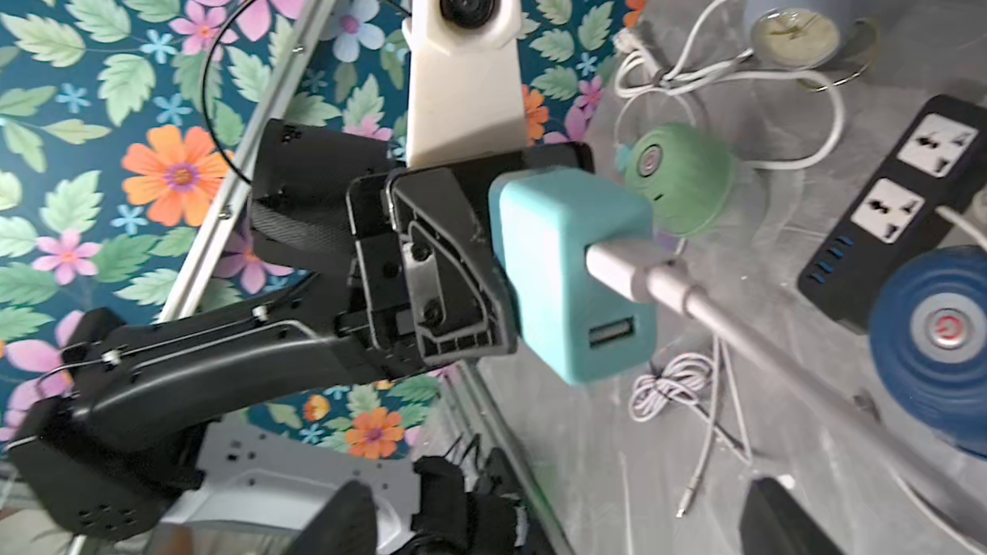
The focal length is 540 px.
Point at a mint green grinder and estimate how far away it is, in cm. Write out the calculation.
Position in the image: (682, 169)
Edges: (631, 155), (728, 205)
Size in the image = √((728 − 631)² + (205 − 155)²) = 109 px
Actual size ≈ 8.9 cm
Distance from the camera = focal length × actual size / size in the image = 540 × 8.9 / 109 = 44.1 cm
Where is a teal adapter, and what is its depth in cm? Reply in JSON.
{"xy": [558, 210], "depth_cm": 11.5}
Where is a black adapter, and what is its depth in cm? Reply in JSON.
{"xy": [951, 149], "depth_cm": 35.2}
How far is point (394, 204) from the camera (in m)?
0.19
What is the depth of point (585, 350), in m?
0.12
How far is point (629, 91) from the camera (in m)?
0.72
